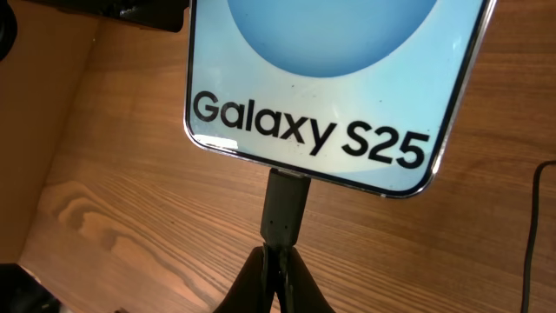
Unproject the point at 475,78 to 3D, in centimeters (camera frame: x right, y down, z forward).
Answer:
(23.5, -9.0, 32.7)

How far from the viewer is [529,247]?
0.901ft

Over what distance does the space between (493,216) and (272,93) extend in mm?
326

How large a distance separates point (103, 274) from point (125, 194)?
15.8 cm

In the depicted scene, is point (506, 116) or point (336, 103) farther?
point (506, 116)

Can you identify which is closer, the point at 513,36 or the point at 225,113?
the point at 225,113

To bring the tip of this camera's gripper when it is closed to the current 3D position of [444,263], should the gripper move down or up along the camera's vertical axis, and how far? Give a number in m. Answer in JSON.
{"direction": "down", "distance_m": 0.081}

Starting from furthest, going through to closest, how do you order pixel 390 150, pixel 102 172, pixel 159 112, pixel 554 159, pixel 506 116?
1. pixel 102 172
2. pixel 159 112
3. pixel 506 116
4. pixel 554 159
5. pixel 390 150

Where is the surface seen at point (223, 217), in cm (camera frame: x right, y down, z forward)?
(-8.1, 9.7, 44.3)

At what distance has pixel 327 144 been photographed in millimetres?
71

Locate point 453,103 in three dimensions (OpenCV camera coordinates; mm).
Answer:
(39, -11, 61)

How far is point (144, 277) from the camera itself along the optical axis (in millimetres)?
493

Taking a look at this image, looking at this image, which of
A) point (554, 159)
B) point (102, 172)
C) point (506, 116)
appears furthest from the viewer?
point (102, 172)

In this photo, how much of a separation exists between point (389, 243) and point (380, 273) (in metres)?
0.036

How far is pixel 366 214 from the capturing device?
0.349 metres

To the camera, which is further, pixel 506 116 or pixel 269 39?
pixel 506 116

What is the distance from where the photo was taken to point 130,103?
0.619 m

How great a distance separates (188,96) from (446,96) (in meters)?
0.067

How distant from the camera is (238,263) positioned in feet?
1.362

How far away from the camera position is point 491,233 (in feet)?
0.951

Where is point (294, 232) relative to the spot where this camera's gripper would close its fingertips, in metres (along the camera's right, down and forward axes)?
(0.006, -0.011, -0.008)

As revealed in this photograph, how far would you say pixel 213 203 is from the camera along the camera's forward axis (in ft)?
1.506

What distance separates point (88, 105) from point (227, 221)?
0.521 meters

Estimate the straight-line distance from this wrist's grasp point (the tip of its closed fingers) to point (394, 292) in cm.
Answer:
28.7

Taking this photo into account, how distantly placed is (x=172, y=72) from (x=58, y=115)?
374 mm

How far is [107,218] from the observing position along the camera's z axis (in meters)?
0.572

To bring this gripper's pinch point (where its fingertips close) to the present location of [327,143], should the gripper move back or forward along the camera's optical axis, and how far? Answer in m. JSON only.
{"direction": "back", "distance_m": 0.023}
